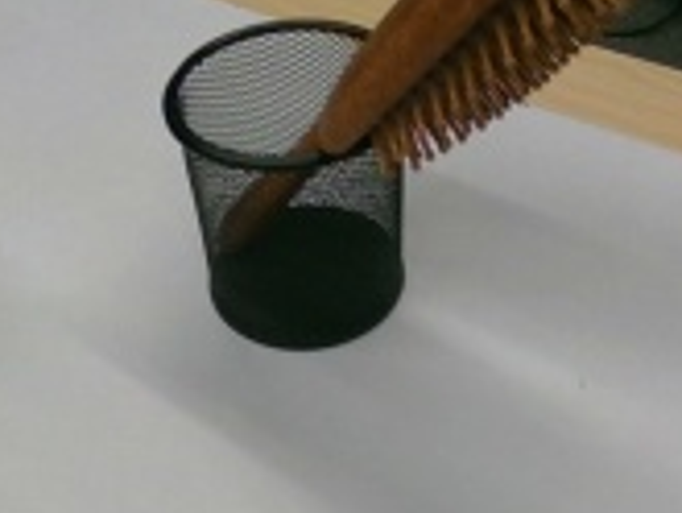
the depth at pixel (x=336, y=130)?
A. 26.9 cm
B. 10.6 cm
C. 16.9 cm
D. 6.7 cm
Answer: A. 26.9 cm
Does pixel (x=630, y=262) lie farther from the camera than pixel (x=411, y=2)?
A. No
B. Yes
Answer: B. Yes
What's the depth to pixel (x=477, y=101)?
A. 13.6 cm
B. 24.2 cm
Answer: B. 24.2 cm
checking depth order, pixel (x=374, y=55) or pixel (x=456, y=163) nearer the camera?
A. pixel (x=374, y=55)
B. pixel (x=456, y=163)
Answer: A. pixel (x=374, y=55)
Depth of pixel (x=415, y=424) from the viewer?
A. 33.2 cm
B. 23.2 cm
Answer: A. 33.2 cm
